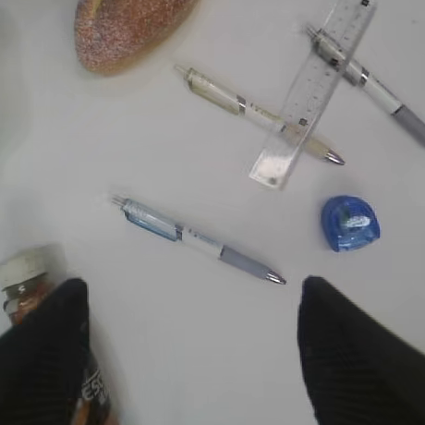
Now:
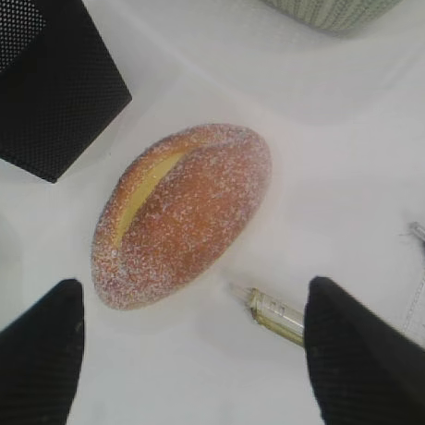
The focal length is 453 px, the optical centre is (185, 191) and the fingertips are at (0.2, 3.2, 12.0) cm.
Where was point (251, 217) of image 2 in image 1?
[188, 1]
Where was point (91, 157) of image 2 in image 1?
out of view
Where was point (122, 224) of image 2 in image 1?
out of view
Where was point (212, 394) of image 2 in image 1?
[160, 139]
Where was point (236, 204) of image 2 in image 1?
out of view
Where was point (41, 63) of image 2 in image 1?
out of view
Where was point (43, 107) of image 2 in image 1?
out of view
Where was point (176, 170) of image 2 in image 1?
out of view
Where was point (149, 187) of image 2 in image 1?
out of view
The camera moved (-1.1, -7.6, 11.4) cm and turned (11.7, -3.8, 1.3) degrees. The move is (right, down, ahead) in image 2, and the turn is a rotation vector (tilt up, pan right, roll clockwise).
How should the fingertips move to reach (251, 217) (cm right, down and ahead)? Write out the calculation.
Match in image 1: (188, 1)
Lens distortion: small
With the camera's turn undone = (188, 1) rotated by (-11.7, 3.8, -1.3) degrees = (214, 102)
Shift in y = 102 - 217 = -115 px
Pixels from centre = 102 - 191 = -89 px
Depth = (focal length * move down - pixels from centre * move ahead) / shift = (453 * (-7.6) - (-89) * 11.4) / (-115) = (-3442.8 - (-1014.6)) / (-115) = -2428.2 / (-115) = 21.1 cm
Right of the camera = (x - centre x) * depth / focal length = (251 - 185) * 21.1 / 453 = 3.1 cm
Down from the camera = (y - centre y) * depth / focal length = (217 - 191) * 21.1 / 453 = 1.2 cm
Offset = (right, down, depth) - fingertips = (3.1, 1.2, 21.1) - (0.2, 3.2, 12.0) = (2.9, -2.0, 9.1) cm
Is that point where the fingertips would close? no
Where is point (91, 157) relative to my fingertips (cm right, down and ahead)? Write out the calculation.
Match in image 1: out of view, so can't triangulate
Depth: about 27.3 cm
Right of the camera = (x - centre x) * depth / focal length = (91 - 185) * 27.3 / 453 = -5.7 cm
Down from the camera = (y - centre y) * depth / focal length = (157 - 191) * 27.3 / 453 = -2.0 cm
Offset = (right, down, depth) - fingertips = (-5.7, -2.0, 27.3) - (0.2, 3.2, 12.0) = (-5.9, -5.2, 15.3) cm
Is that point where the fingertips would close? no
